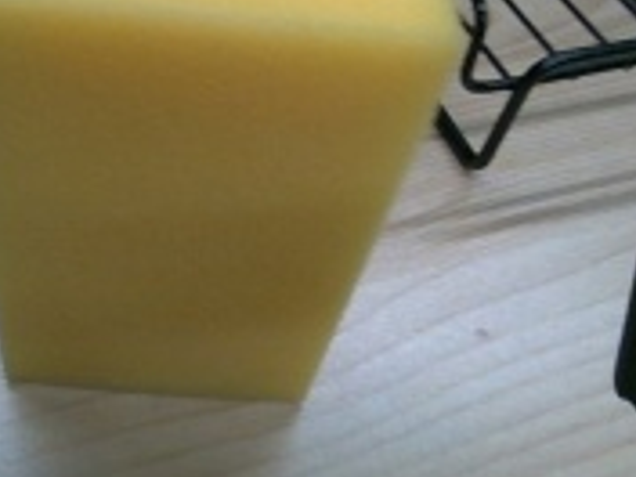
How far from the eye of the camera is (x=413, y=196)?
0.767 feet

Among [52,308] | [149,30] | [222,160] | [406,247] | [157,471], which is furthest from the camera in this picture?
[406,247]

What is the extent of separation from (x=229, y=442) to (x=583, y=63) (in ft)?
0.427

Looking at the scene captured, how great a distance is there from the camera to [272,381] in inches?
6.99

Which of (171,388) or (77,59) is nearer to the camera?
(77,59)

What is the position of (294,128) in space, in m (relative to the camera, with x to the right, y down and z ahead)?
(-0.004, -0.016, 0.115)

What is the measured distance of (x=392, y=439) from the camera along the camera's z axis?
190mm

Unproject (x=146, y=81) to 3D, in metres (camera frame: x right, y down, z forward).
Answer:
(-0.023, -0.022, 0.105)

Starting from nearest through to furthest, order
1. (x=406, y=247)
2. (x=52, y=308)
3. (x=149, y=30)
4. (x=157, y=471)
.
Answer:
(x=149, y=30)
(x=52, y=308)
(x=157, y=471)
(x=406, y=247)

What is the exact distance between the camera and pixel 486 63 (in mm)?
278

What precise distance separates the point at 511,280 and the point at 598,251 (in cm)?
2.9

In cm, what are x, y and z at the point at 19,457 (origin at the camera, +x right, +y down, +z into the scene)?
(-6.5, 4.8, 16.5)

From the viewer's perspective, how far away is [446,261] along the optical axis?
0.731 feet

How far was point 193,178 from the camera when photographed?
12.2 centimetres

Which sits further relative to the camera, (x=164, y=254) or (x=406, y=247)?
(x=406, y=247)

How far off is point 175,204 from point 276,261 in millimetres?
24

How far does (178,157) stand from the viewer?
11.8 centimetres

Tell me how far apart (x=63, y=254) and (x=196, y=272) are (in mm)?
24

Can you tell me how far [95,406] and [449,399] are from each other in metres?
0.084

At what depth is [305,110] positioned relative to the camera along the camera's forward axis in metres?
0.112

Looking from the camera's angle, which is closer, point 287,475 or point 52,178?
point 52,178

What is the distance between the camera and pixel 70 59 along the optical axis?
0.328 feet
